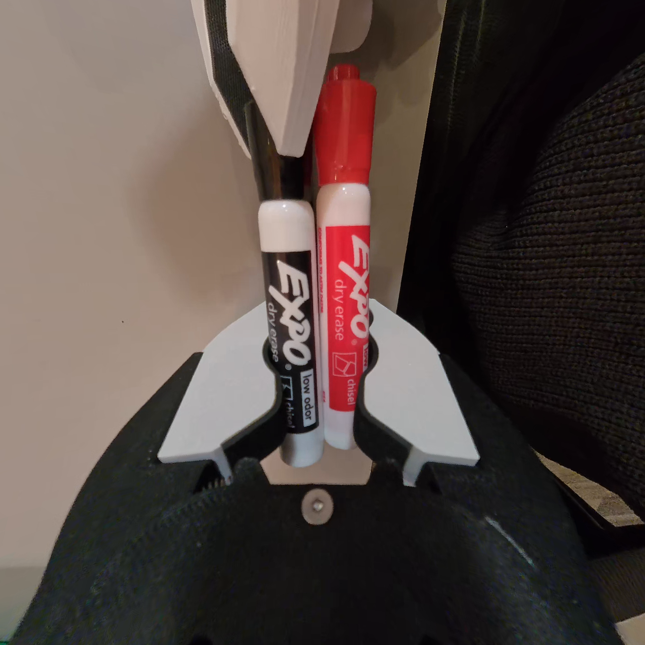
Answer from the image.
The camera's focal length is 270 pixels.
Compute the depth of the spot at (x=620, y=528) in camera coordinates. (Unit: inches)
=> 9.7 inches
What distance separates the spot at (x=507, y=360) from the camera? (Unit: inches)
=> 7.5 inches
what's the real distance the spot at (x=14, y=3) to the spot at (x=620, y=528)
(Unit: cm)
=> 52.9 centimetres
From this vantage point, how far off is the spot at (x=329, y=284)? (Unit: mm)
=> 86 millimetres
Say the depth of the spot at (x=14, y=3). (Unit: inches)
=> 4.4 inches
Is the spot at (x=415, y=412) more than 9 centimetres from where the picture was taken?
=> no
